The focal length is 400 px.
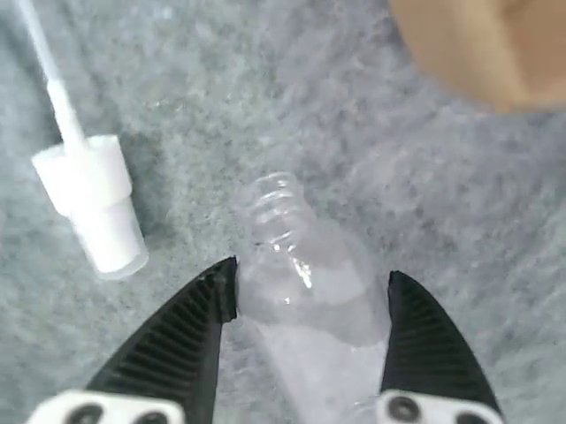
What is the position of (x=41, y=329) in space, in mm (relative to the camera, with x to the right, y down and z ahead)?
(-101, 47, 161)

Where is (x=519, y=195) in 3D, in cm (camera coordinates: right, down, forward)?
(7.4, -0.6, 13.0)

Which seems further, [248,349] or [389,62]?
[248,349]

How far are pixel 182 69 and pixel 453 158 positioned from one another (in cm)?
8.6

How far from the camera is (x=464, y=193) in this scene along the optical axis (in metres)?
0.130

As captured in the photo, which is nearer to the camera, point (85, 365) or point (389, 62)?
point (389, 62)

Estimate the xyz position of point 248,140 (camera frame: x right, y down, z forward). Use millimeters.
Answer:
(-13, -23, 125)

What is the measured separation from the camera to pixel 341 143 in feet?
0.408

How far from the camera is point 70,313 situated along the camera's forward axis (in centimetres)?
15.7

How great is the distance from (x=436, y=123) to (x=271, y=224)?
0.195 ft

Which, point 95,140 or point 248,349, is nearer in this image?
point 95,140

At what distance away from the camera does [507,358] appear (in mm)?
161

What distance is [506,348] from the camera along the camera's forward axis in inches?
6.24

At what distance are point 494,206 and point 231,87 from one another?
93mm

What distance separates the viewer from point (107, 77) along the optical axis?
11.8 centimetres

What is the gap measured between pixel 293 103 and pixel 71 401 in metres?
0.092

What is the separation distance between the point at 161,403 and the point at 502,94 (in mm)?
82

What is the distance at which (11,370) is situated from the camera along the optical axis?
0.171m

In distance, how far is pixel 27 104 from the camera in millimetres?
121

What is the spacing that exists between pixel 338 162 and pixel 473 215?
0.162ft

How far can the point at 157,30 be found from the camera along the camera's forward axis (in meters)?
0.112
